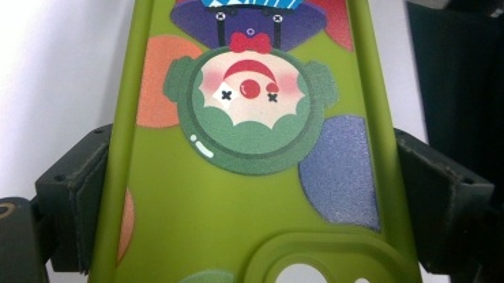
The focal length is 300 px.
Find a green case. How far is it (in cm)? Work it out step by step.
Position in the image: (255, 189)
Edge pixels: (115, 119), (390, 119)
Size in pixels = 390 − 115 = 275 px
Real size ≈ 6.9 cm
Depth = focal length × real size ÷ size in pixels = 300 × 6.9 ÷ 275 = 7.5 cm
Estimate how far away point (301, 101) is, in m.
0.08
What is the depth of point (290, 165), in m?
0.07
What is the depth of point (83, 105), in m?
0.17
